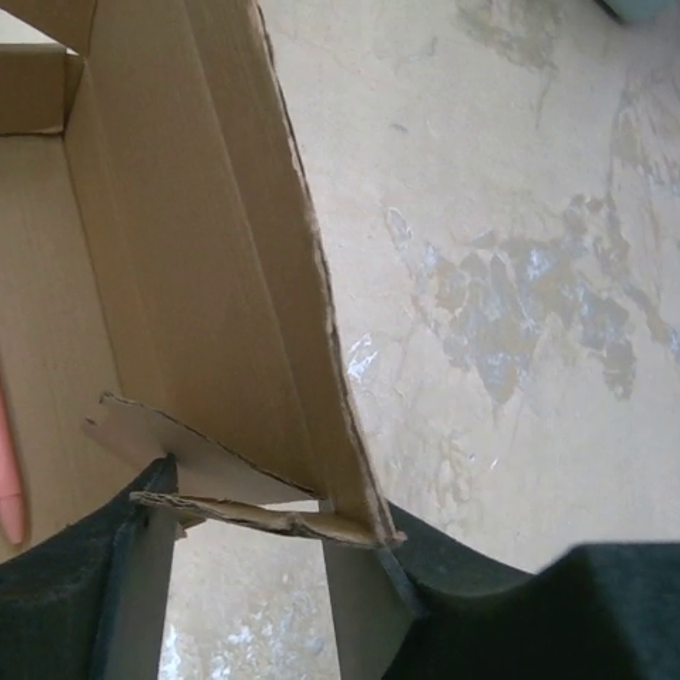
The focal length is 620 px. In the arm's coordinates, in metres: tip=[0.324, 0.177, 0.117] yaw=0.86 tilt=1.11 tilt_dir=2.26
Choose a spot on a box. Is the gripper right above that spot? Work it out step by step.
Box: at (114, 145)
Where the gripper would land: (246, 498)
Offset right in the picture: about -0.035 m
Offset up in the picture: about 0.114 m
Picture right, in the arm's axes = (cos(yaw), sin(yaw)) = (cos(0.86), sin(0.86)) = (0.652, 0.758)
Picture up, in the arm's axes = (-sin(yaw), cos(yaw)) = (-0.758, 0.652)
Move = offset right * picture right + offset up * picture up = -0.035 * (0.652, 0.758) + 0.114 * (-0.758, 0.652) = (-0.109, 0.048) m
New position = tip + move = (0.324, 0.177) + (-0.109, 0.048) = (0.215, 0.225) m
Length of the move = sqrt((-0.109)^2 + 0.048^2) = 0.119 m
Lined up (within 0.02 m)? 0.119 >= 0.02, so no
